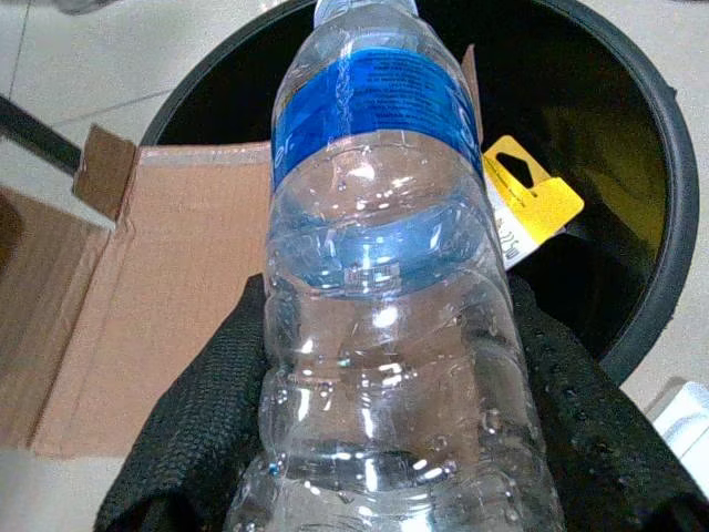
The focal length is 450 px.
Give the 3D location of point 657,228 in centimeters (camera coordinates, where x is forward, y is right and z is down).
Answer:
(16.6, 11.2, -1.2)

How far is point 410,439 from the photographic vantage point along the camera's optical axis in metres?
0.06

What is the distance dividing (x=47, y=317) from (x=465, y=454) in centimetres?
19.4

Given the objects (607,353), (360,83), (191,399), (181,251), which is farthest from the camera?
(181,251)

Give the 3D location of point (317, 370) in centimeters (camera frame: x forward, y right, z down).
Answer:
(6.5, -0.5, 1.6)

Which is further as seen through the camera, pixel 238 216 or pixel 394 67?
pixel 238 216

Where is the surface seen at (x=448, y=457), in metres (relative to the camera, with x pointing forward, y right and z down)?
(0.061, 0.013, 0.027)

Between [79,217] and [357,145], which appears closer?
[357,145]

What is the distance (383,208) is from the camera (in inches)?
3.00

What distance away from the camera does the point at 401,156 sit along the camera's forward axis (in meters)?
0.08

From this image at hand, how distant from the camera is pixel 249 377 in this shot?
0.217ft

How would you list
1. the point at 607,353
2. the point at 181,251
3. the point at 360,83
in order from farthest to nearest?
1. the point at 181,251
2. the point at 607,353
3. the point at 360,83

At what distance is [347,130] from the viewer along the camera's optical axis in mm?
84

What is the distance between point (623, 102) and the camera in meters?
0.19

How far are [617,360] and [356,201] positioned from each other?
0.375 feet

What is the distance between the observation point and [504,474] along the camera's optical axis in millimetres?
61

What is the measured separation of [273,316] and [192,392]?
0.056 feet

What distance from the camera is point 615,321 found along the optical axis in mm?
162

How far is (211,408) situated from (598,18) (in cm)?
21.6

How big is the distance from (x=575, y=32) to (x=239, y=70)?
17.7 centimetres

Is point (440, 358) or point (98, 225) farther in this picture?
point (98, 225)

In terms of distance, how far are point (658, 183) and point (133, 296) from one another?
21.9 cm

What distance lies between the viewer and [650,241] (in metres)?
0.17
